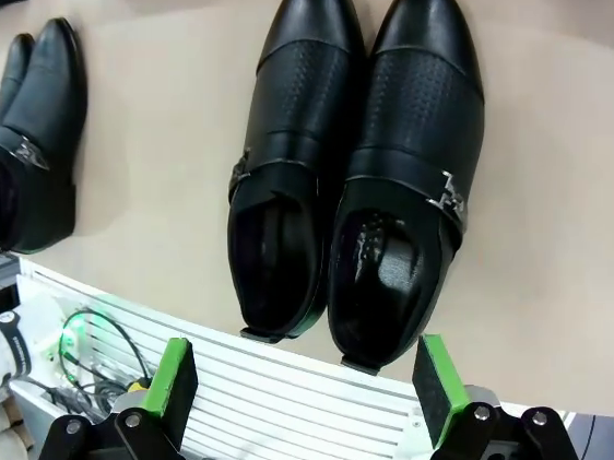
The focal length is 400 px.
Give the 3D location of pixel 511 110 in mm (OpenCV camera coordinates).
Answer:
(151, -88, 256)

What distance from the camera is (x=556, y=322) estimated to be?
273 millimetres

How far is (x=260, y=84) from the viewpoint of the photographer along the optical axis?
268 millimetres

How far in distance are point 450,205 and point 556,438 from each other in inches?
5.92

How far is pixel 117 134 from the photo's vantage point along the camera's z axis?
37.4 centimetres

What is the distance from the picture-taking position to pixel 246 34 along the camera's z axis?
0.308 metres

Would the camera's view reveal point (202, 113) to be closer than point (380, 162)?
No

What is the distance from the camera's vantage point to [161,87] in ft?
1.133

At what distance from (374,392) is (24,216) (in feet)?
1.566

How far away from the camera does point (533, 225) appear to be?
26.7cm

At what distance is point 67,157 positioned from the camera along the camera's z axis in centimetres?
37.7

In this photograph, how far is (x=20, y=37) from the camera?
35.6cm

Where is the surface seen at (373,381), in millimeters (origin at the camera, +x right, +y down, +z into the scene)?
(88, 199, 491)

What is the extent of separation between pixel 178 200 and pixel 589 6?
40.0cm

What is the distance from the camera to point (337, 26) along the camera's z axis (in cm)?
24.8

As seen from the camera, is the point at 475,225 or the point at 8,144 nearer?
the point at 475,225

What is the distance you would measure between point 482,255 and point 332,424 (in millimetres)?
368

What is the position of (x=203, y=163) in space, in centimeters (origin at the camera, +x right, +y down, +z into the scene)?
(-9.3, -6.0, 34.6)

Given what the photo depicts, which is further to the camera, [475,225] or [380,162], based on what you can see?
[475,225]

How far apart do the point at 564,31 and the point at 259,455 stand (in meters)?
0.697

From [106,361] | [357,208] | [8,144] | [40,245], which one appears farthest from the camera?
[106,361]

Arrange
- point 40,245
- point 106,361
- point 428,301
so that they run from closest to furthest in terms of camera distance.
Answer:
point 428,301 < point 40,245 < point 106,361

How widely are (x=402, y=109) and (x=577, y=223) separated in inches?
6.54
